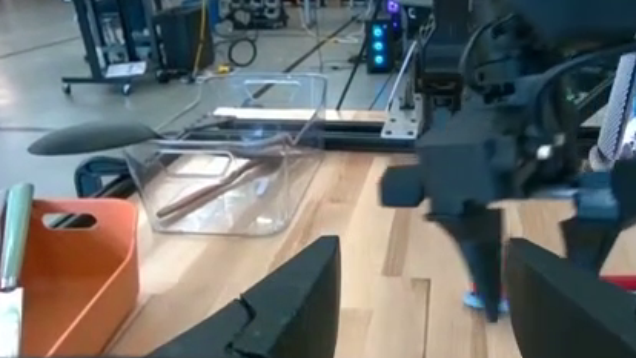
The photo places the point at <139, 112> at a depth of 3751 mm.
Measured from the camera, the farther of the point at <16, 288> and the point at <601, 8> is the point at <16, 288>.
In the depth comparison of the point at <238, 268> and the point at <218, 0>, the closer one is the point at <238, 268>.
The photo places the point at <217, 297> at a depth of 431 mm.
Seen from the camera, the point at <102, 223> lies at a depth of 433 mm.
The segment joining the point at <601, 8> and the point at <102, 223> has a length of 394 mm.
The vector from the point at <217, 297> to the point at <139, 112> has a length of 3572 mm.
